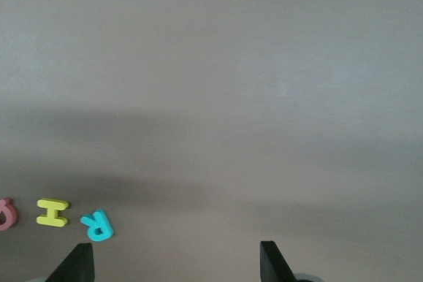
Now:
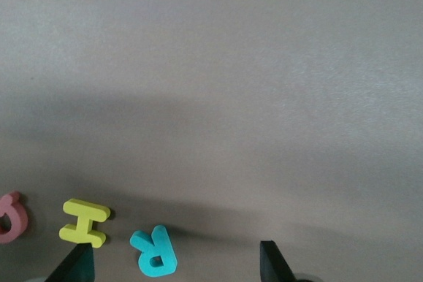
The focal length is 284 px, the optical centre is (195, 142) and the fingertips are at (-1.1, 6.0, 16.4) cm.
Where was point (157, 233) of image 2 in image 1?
[97, 213]
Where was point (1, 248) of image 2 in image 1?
[0, 234]
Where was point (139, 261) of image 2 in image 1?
[88, 232]
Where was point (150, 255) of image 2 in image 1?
[93, 227]
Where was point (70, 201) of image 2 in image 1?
[41, 199]
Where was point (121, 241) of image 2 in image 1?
[77, 221]
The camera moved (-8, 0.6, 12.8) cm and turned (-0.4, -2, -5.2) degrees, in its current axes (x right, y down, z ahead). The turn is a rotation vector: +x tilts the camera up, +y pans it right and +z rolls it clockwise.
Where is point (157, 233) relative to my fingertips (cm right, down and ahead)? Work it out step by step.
In image 1: (97, 213)
Lens distortion: small
With the camera's turn undone = (97, 213) rotated by (0.4, 2, 5.2) degrees = (102, 201)
Shift in x = 102 - 157 = -55 px
Pixels from centre = 102 - 195 = -93 px
Depth = (focal length * move right - pixels from centre * move ahead) / shift = (284 * (-8) - (-93) * 12.8) / (-55) = (-2272 - (-1190.4)) / (-55) = -1081.6 / (-55) = 19.7 cm
Right of the camera = (x - centre x) * depth / focal length = (157 - 195) * 19.7 / 284 = -2.6 cm
Down from the camera = (y - centre y) * depth / focal length = (233 - 142) * 19.7 / 284 = 6.3 cm
Offset = (right, down, depth) - fingertips = (-2.6, 6.3, 19.7) - (-1.1, 6.0, 16.4) = (-1.5, 0.3, 3.3) cm
Between the fingers? no
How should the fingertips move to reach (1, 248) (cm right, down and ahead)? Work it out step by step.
In image 1: (0, 234)
Lens distortion: small
With the camera's turn undone = (0, 234) rotated by (0.4, 2, 5.2) degrees = (7, 213)
Shift in y = 213 - 248 = -35 px
Pixels from centre = 213 - 142 = 71 px
Depth = (focal length * move down - pixels from centre * move ahead) / shift = (284 * 0.6 - 71 * 12.8) / (-35) = (170.4 - 908.8) / (-35) = -738.4 / (-35) = 21.1 cm
Right of the camera ≈ -14.6 cm
Down from the camera ≈ 7.9 cm
Offset = (right, down, depth) - fingertips = (-14.6, 7.9, 21.1) - (-1.1, 6.0, 16.4) = (-13.5, 1.9, 4.7) cm
Between the fingers? no
